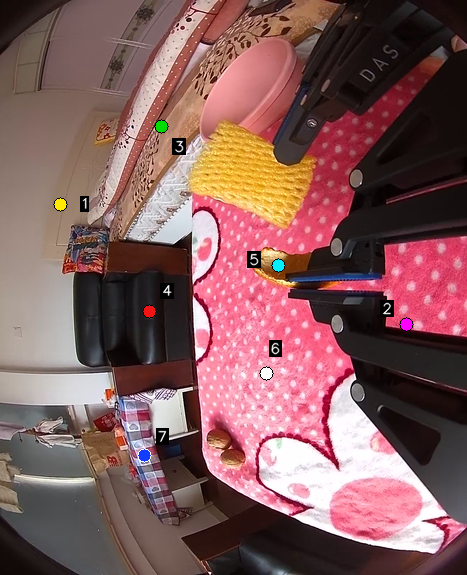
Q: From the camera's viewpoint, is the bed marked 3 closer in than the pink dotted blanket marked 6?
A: No.
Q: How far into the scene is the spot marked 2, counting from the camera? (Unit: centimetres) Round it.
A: 12
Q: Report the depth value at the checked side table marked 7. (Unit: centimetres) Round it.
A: 103
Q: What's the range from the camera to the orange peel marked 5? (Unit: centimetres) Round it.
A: 12
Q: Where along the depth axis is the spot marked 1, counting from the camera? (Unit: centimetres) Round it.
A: 135
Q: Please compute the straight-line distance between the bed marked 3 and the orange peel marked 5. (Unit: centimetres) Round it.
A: 77
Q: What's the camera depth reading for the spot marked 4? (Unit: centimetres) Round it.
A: 121
